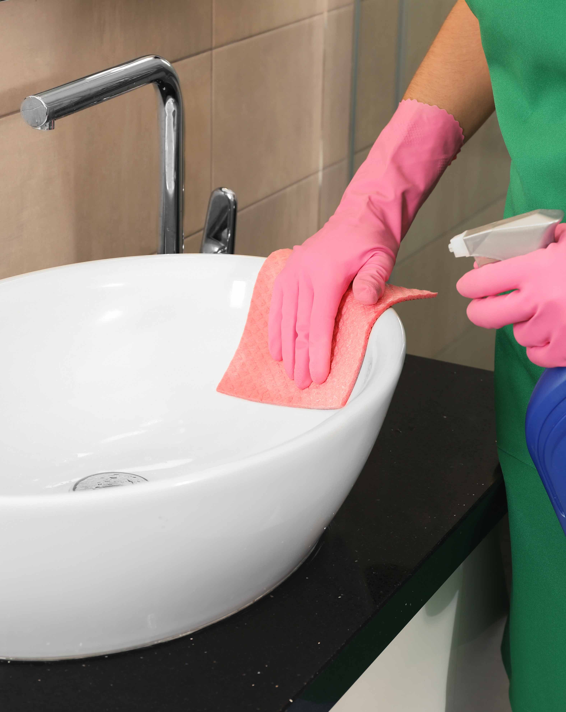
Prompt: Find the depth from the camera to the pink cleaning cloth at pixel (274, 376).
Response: The distance from the camera to the pink cleaning cloth at pixel (274, 376) is 109.2 cm.

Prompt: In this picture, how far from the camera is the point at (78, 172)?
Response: The estimated depth of the point at (78, 172) from the camera is 127.2 cm.

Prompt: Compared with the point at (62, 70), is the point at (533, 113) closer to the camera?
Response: Yep

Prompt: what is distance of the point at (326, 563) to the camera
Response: From the viewpoint of this photo, the point at (326, 563) is 98.0 cm away.

